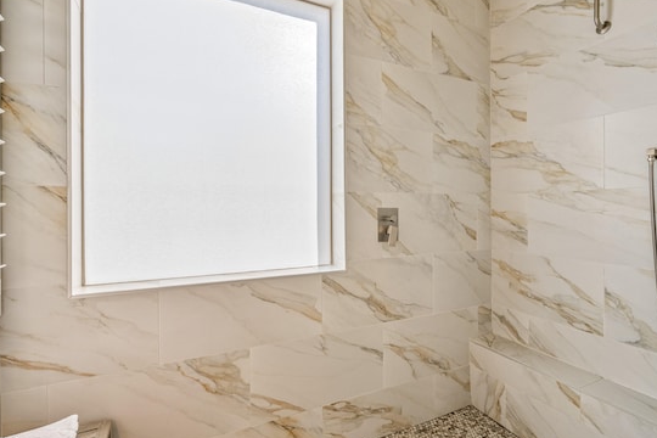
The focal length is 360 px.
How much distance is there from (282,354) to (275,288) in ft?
0.87

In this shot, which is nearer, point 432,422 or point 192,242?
point 192,242

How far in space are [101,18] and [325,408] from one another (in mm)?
1727

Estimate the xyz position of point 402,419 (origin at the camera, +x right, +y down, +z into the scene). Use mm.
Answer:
(343, 934, 1736)

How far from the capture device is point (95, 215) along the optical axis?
126cm

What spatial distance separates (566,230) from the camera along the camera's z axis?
1.67 m

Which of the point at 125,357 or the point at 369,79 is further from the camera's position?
the point at 369,79

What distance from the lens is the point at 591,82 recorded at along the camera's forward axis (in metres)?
1.55

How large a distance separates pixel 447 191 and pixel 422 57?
669 mm

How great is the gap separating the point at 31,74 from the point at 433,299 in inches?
71.4

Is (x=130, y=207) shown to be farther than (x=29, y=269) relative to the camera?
Yes

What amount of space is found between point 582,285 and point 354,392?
1.11 m

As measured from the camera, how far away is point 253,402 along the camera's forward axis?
1.41m

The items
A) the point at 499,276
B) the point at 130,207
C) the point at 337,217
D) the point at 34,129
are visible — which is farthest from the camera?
the point at 499,276

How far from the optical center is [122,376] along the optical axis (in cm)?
121

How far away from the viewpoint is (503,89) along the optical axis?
1.92 metres

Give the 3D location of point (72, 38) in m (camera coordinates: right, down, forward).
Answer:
(-0.83, -0.58, 1.14)

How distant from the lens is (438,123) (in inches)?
71.2

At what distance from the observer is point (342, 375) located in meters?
1.59

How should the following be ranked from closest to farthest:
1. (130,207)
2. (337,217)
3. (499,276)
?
(130,207) → (337,217) → (499,276)

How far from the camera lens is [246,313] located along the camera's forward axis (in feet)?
4.56

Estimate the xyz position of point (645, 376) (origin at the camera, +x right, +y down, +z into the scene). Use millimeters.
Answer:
(1218, 604, 1439)

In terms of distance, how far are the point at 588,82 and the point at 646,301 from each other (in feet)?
3.02
